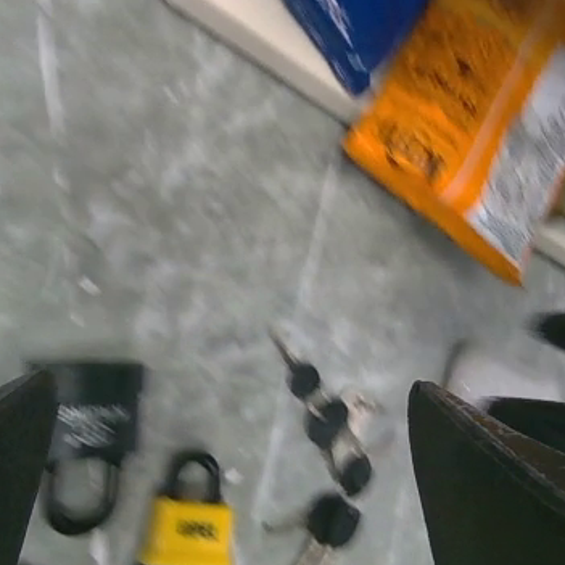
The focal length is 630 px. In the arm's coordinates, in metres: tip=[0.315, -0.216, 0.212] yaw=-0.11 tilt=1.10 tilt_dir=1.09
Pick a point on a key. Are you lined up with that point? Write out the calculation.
Key: pixel (334, 520)
Spot straight below the gripper: (11, 381)
Offset right in the picture ≈ 0.198 m
Offset up in the picture ≈ -0.086 m
Picture right, in the arm's axes = (cos(yaw), sin(yaw)) = (cos(-0.11), sin(-0.11)) = (0.994, -0.110)
Picture up, in the arm's axes = (-sin(yaw), cos(yaw)) = (0.110, 0.994)
Move = offset right × picture right + offset up × picture up = 0.198 × (0.994, -0.110) + (-0.086) × (0.110, 0.994) = (0.187, -0.107) m
New position = tip + move = (0.315, -0.216) + (0.187, -0.107) = (0.502, -0.323) m
Length of the move = √(0.187² + (-0.107)²) = 0.215 m
Lined up (within 0.02 m)? 0.215 ≥ 0.02, so no
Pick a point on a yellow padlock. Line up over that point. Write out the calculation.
Yellow padlock: pixel (190, 530)
Spot straight below the gripper: (11, 381)
Offset right in the picture ≈ 0.089 m
Offset up in the picture ≈ -0.078 m
Picture right, in the arm's axes = (cos(yaw), sin(yaw)) = (cos(-0.11), sin(-0.11)) = (0.994, -0.110)
Picture up, in the arm's axes = (-sin(yaw), cos(yaw)) = (0.110, 0.994)
Move = offset right × picture right + offset up × picture up = 0.089 × (0.994, -0.110) + (-0.078) × (0.110, 0.994) = (0.080, -0.087) m
New position = tip + move = (0.315, -0.216) + (0.080, -0.087) = (0.395, -0.303) m
Length of the move = √(0.080² + (-0.087)²) = 0.118 m
Lined up before the move (within 0.02 m)? 0.118 ≥ 0.02, so no
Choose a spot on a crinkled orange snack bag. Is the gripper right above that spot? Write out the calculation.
Crinkled orange snack bag: pixel (477, 119)
Spot straight below the gripper: (11, 381)
Offset right in the picture ≈ 0.265 m
Offset up in the picture ≈ 0.175 m
Picture right, in the arm's axes = (cos(yaw), sin(yaw)) = (cos(-0.11), sin(-0.11)) = (0.994, -0.110)
Picture up, in the arm's axes = (-sin(yaw), cos(yaw)) = (0.110, 0.994)
Move = offset right × picture right + offset up × picture up = 0.265 × (0.994, -0.110) + 0.175 × (0.110, 0.994) = (0.283, 0.145) m
New position = tip + move = (0.315, -0.216) + (0.283, 0.145) = (0.598, -0.071) m
Length of the move = √(0.283² + 0.145²) = 0.318 m
Lined up (within 0.02 m)? 0.318 ≥ 0.02, so no
